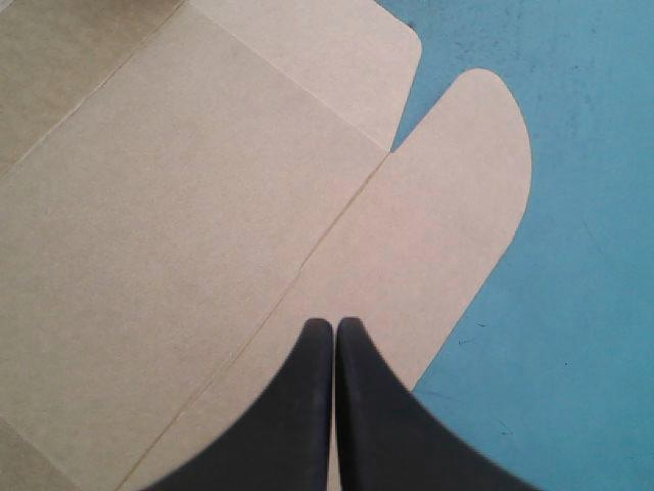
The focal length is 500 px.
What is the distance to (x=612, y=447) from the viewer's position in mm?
314

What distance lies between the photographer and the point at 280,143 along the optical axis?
1.131 ft

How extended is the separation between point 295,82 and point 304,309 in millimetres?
161

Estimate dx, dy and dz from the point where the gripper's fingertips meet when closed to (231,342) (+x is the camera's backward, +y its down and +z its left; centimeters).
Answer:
(-18.3, 4.1, 5.8)

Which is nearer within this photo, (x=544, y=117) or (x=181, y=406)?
(x=181, y=406)

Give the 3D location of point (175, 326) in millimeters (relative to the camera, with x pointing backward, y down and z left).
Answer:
(-304, 63, 90)

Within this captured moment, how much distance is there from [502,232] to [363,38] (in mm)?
175

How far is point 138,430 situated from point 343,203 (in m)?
0.182

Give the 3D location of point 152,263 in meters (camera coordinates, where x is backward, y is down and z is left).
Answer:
(-0.312, 0.026, 0.107)

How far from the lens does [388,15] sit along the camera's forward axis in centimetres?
39.0

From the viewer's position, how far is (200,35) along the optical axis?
0.362m

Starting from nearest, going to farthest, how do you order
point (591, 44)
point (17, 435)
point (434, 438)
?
point (434, 438) < point (17, 435) < point (591, 44)

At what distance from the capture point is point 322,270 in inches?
12.70

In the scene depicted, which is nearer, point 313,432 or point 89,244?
point 313,432

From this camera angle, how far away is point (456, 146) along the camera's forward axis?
0.361 meters

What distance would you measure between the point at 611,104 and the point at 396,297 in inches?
9.01

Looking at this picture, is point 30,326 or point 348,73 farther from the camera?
point 348,73

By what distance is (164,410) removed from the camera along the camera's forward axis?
0.949ft

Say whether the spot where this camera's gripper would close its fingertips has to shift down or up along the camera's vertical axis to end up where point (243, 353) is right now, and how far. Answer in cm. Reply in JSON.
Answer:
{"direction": "down", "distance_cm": 4.7}

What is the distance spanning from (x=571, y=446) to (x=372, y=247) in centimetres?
17.1

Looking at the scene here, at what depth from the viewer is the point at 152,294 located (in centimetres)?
30.7

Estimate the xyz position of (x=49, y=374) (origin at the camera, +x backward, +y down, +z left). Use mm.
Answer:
(-289, 87, 156)

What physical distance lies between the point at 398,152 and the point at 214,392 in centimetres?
19.6

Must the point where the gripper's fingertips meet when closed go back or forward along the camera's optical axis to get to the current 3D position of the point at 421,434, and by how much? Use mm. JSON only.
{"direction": "back", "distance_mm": 49}

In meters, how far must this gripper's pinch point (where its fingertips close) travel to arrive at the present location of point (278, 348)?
0.193

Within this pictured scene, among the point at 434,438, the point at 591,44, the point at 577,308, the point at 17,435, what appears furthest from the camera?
the point at 591,44

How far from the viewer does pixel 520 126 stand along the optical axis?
374 mm
